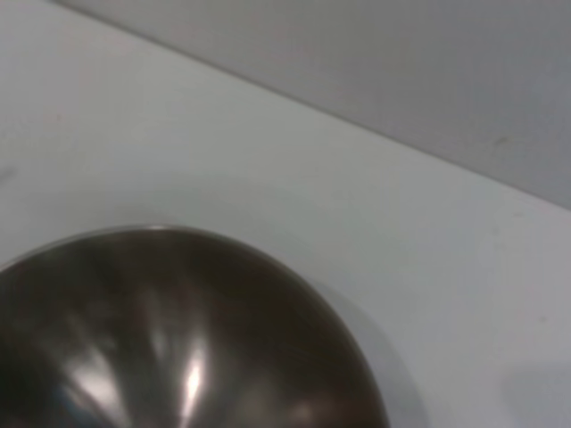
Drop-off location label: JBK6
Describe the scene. A shiny, dark-looking metal bowl sits on a plain white surface, partly cut off by the edge of the photo. Beyond the white surface is a plain grey area, separated from it by a diagonal line. The picture is slightly blurry.
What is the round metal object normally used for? It looks like a bowl, which is normally used for holding or mixing food.
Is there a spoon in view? No, there is no spoon in view.
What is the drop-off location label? The drop-off location label is JBK6.
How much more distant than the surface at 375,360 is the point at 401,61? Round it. 0.06 m
